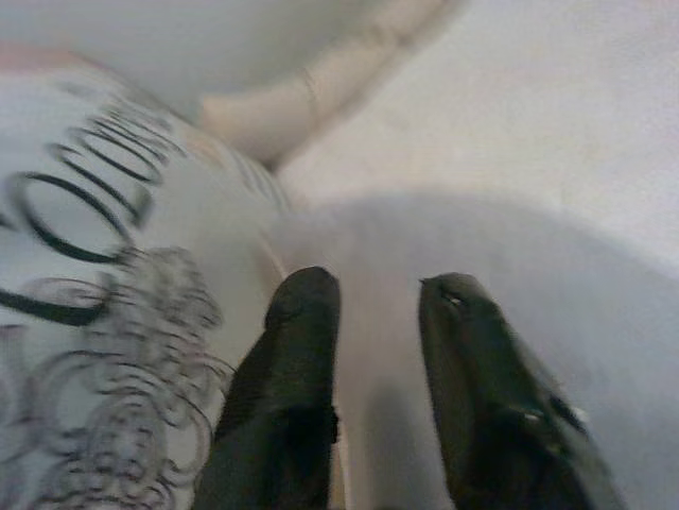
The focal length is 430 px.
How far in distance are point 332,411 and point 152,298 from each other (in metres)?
0.119

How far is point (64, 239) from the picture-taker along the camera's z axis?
5.84 inches

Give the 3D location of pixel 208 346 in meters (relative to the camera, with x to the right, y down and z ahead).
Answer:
(-0.052, 0.036, 0.169)

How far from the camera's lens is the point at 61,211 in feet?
0.522

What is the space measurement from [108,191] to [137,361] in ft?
0.287

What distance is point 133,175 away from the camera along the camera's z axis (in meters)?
0.215

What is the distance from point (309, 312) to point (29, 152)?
0.527ft

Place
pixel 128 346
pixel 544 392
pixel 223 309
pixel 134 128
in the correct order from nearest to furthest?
pixel 544 392
pixel 128 346
pixel 223 309
pixel 134 128

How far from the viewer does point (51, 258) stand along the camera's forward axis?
0.140 meters

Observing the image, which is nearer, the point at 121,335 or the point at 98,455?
the point at 98,455

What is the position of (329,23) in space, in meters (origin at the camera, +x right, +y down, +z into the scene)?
(-0.024, -0.469, 0.875)

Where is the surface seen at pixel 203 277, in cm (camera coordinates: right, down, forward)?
(-6.3, 1.1, 19.6)

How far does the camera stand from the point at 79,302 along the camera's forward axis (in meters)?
0.143

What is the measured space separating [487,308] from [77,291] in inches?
5.25

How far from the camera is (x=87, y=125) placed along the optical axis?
0.230 m

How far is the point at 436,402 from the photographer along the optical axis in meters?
0.084

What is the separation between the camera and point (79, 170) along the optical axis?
18.8cm

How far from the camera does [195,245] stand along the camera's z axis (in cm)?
20.9

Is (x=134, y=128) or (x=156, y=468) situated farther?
(x=134, y=128)

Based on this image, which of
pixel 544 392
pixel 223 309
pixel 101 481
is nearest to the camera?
pixel 544 392

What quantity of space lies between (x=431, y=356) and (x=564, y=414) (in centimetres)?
2.9

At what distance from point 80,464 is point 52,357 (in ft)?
0.105
